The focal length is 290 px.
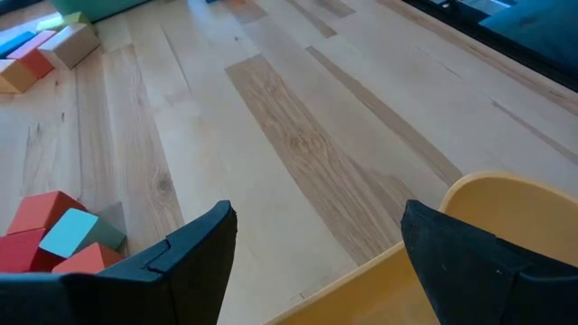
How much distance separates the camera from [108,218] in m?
0.234

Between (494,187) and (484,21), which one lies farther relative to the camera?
(484,21)

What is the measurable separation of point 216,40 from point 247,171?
0.219 metres

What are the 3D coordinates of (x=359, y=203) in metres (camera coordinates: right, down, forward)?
(0.049, 0.028, 0.209)

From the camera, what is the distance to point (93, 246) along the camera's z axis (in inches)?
7.21

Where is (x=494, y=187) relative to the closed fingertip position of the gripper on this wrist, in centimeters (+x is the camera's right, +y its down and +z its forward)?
(6.7, -1.0, 0.0)

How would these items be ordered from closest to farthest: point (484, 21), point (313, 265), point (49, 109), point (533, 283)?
point (533, 283)
point (313, 265)
point (484, 21)
point (49, 109)

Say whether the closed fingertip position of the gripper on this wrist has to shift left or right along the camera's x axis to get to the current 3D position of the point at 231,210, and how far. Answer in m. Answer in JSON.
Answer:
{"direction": "left", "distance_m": 0.030}

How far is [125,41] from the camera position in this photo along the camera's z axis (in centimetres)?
40.9

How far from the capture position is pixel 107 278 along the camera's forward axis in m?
0.042

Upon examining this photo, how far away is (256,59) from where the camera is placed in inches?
13.08

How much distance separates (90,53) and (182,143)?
0.842ft

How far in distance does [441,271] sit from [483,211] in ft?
0.167

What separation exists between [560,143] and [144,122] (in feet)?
1.179

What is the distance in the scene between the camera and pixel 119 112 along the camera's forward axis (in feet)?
1.031

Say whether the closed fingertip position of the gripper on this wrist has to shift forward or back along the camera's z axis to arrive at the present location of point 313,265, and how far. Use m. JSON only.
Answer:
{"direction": "forward", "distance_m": 0.079}

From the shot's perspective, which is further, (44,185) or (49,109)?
(49,109)

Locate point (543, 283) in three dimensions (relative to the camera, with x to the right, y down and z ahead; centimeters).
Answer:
(4.6, 2.2, 5.3)

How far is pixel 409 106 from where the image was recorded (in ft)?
0.844

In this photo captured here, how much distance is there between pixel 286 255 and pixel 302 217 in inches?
1.17

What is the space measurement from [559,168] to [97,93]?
447mm

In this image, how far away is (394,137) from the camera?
23.9 centimetres

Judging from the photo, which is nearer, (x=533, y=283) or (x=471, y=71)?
(x=533, y=283)

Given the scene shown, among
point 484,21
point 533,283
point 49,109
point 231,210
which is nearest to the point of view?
point 533,283

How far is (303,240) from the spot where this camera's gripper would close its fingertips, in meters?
0.095

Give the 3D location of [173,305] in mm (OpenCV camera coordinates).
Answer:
(-24, 29, 60)

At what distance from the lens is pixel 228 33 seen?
1.233 ft
